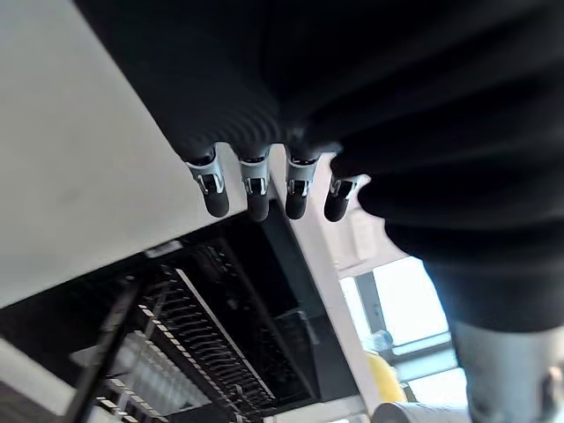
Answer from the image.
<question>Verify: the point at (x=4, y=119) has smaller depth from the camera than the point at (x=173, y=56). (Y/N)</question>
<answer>N.</answer>
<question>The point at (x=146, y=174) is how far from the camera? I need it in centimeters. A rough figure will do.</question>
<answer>37</answer>
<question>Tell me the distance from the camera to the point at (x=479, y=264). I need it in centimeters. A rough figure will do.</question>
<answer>6</answer>
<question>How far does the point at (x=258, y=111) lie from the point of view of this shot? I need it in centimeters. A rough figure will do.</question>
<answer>7</answer>
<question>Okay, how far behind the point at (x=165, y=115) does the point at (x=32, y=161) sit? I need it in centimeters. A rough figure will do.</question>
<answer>25</answer>
